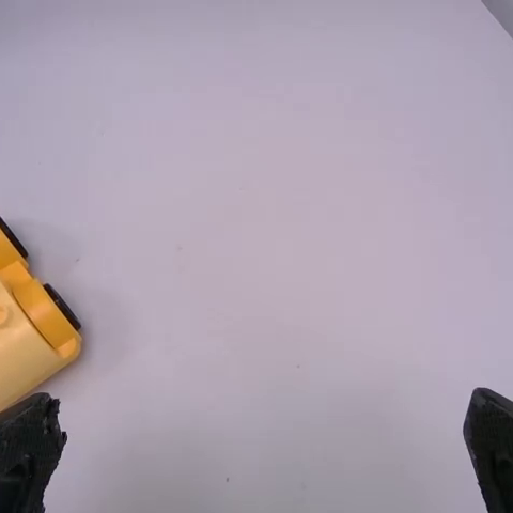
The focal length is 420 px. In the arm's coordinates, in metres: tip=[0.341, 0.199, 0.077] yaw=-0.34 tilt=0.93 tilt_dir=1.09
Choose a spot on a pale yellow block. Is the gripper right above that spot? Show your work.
Pale yellow block: at (9, 348)
Spot straight below the gripper: (221, 443)
Error right in the picture ≈ -0.090 m
Error up in the picture ≈ 0.033 m
Picture right, in the arm's axes = (cos(yaw), sin(yaw)) = (cos(-0.34), sin(-0.34)) = (0.943, -0.333)
Picture up, in the arm's axes = (-sin(yaw), cos(yaw)) = (0.333, 0.943)
Move = error right × picture right + error up × picture up = -0.090 × (0.943, -0.333) + 0.033 × (0.333, 0.943) = (-0.074, 0.061) m
New position = tip + move = (0.341, 0.199) + (-0.074, 0.061) = (0.267, 0.260) m
Distance to move = √((-0.074)² + 0.061²) = 0.096 m
Lined up (within 0.02 m)? 0.096 ≥ 0.02, so no
